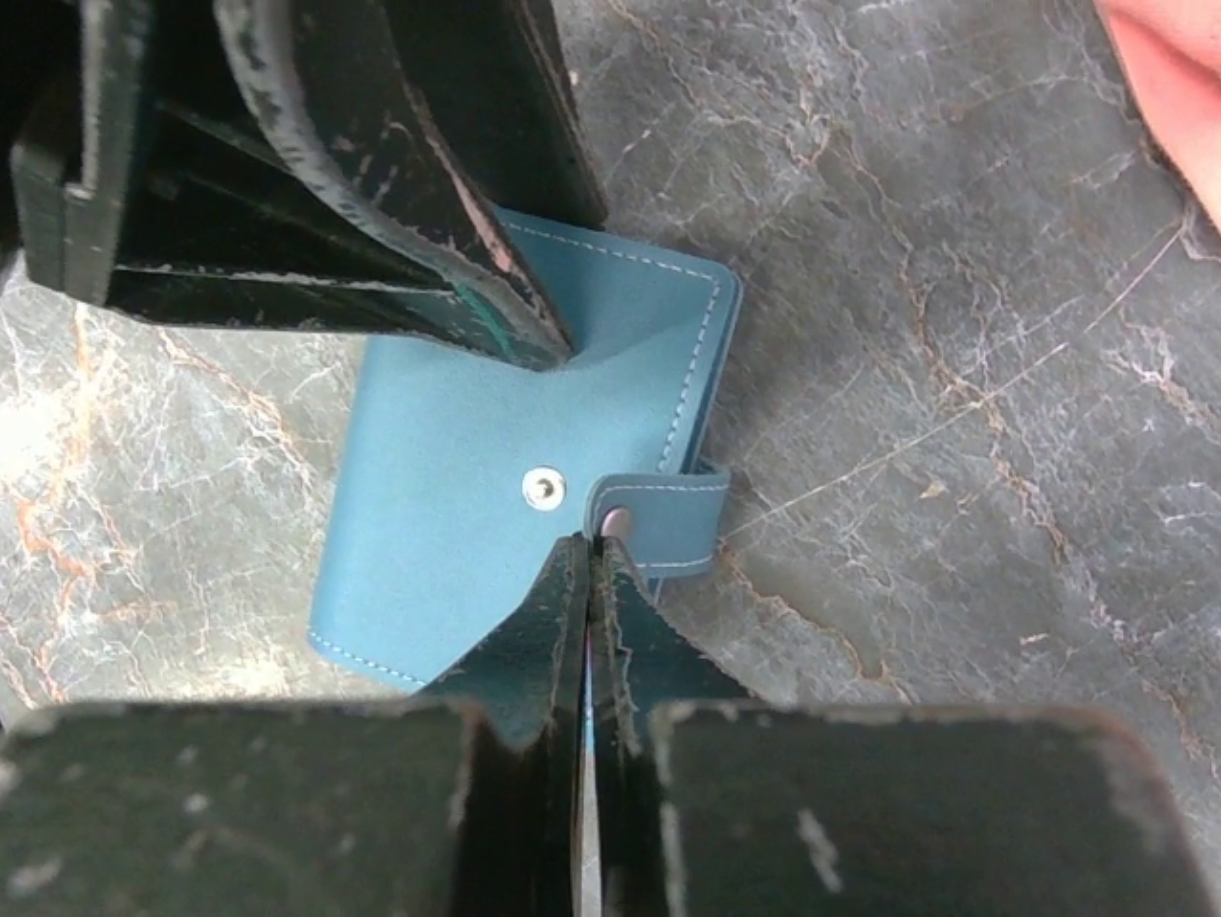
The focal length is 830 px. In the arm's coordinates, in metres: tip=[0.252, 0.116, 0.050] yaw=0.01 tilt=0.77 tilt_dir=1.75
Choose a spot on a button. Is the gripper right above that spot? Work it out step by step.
Button: at (544, 492)
Going straight down, the gripper lands at: (623, 509)
Gap right in the image ≈ -0.013 m
Gap up in the image ≈ 0.007 m
Image right, in the arm's axes = (cos(yaw), sin(yaw)) = (cos(0.01), sin(0.01)) = (1.000, 0.010)
Image up, in the arm's axes = (-sin(yaw), cos(yaw)) = (-0.010, 1.000)
Move = gap right × image right + gap up × image up = -0.013 × (1.000, 0.010) + 0.007 × (-0.010, 1.000) = (-0.013, 0.007) m
Target = tip + move = (0.252, 0.116) + (-0.013, 0.007) = (0.239, 0.123) m
Distance to move = √((-0.013)² + 0.007²) = 0.015 m
Lined up (within 0.02 m)? 0.015 < 0.02, so yes
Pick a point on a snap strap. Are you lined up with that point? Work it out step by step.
Snap strap: at (663, 519)
Going straight down, the gripper lands at: (623, 509)
Gap right in the image ≈ 0.012 m
Gap up in the image ≈ 0.004 m
Image right, in the arm's axes = (cos(yaw), sin(yaw)) = (cos(0.01), sin(0.01)) = (1.000, 0.010)
Image up, in the arm's axes = (-sin(yaw), cos(yaw)) = (-0.010, 1.000)
Move = gap right × image right + gap up × image up = 0.012 × (1.000, 0.010) + 0.004 × (-0.010, 1.000) = (0.012, 0.004) m
Target = tip + move = (0.252, 0.116) + (0.012, 0.004) = (0.264, 0.120) m
Distance to move = √(0.012² + 0.004²) = 0.013 m
Lined up (within 0.02 m)? 0.013 < 0.02, so yes
